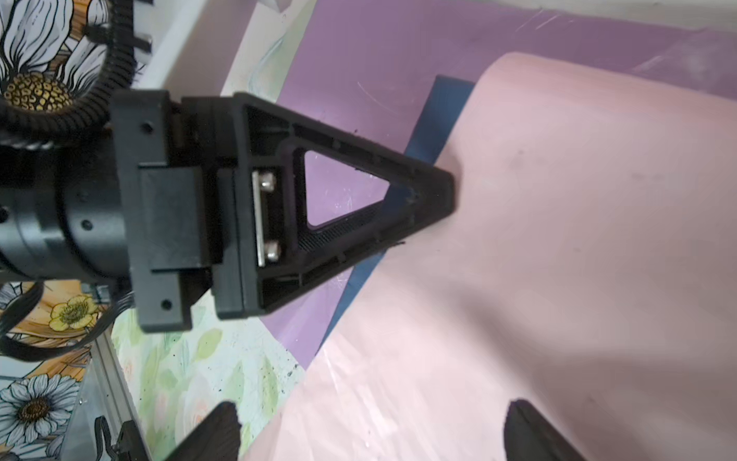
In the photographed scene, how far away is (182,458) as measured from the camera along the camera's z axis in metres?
0.074

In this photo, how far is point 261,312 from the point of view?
0.364 ft

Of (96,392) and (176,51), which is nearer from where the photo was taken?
(176,51)

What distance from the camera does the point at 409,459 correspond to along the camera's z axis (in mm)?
130

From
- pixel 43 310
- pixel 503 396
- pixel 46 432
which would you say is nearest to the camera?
pixel 503 396

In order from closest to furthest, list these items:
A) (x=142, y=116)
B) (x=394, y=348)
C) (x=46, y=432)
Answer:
(x=142, y=116) < (x=394, y=348) < (x=46, y=432)

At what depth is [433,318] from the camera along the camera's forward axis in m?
0.130

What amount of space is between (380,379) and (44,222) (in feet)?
0.416

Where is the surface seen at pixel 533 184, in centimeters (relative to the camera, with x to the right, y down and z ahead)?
(5.5, -1.4, 11.6)

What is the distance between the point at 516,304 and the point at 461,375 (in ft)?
0.097

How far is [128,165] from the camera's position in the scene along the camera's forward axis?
0.310ft

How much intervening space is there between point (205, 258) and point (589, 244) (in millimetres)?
115

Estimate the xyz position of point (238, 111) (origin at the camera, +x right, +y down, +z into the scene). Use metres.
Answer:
(-0.038, -0.032, 0.101)

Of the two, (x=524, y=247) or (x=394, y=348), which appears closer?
(x=524, y=247)

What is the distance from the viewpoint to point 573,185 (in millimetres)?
109

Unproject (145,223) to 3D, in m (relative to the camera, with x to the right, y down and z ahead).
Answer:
(-0.061, -0.002, 0.097)

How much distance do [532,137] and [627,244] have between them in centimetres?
4.2

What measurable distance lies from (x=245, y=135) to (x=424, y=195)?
63mm

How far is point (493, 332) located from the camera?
119mm

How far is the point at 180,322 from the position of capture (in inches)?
3.99

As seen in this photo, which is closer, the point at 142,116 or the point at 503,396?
the point at 142,116

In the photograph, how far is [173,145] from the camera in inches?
3.90

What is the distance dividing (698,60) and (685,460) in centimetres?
14.8
